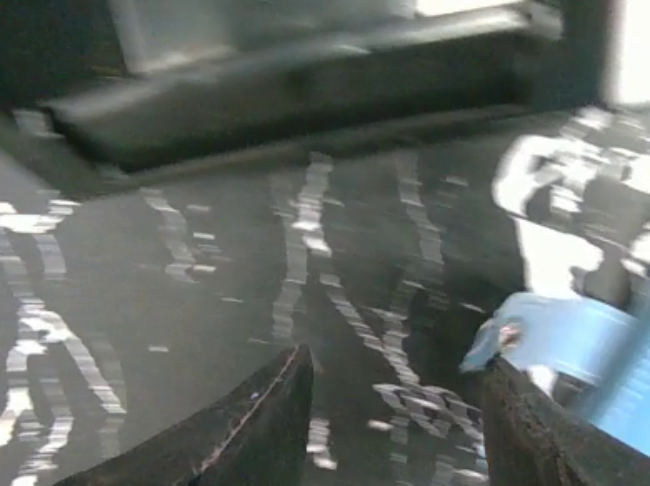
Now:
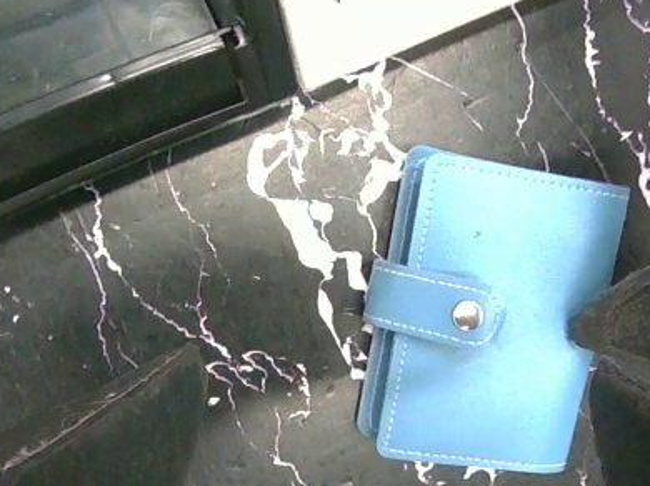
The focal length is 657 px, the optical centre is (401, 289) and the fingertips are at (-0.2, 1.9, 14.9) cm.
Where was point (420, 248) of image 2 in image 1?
out of view
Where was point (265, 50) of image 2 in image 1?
[575, 39]
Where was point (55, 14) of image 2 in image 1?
out of view
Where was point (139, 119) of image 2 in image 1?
[390, 93]
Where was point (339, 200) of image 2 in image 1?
[606, 244]
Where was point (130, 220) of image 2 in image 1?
[354, 199]
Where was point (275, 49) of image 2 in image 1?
[589, 39]
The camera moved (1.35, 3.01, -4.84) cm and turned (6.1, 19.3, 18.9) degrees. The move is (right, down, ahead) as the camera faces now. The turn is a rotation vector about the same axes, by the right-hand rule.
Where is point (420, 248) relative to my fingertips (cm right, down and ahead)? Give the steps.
Match in image 1: out of view, so can't triangulate
Depth ≈ 21.2 cm
Right of the camera = (x − centre x) × depth ÷ focal length = (420 − 401) × 21.2 ÷ 657 = 0.6 cm
Down from the camera = (y − centre y) × depth ÷ focal length = (248 − 289) × 21.2 ÷ 657 = -1.3 cm
Offset = (right, down, depth) − fingertips = (0.6, -1.3, 21.2) − (-0.2, 1.9, 14.9) = (0.8, -3.2, 6.3) cm
Is that point where the fingertips would close? no
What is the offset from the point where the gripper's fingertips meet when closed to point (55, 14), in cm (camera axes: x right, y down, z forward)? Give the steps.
Match in image 1: out of view, so can't triangulate
Depth ≈ 19.1 cm
Right of the camera ≈ -10.2 cm
Down from the camera ≈ -8.1 cm
Offset = (right, down, depth) − fingertips = (-10.2, -8.1, 19.1) − (-0.2, 1.9, 14.9) = (-10.0, -10.0, 4.2) cm
Is that point where the fingertips would close? no
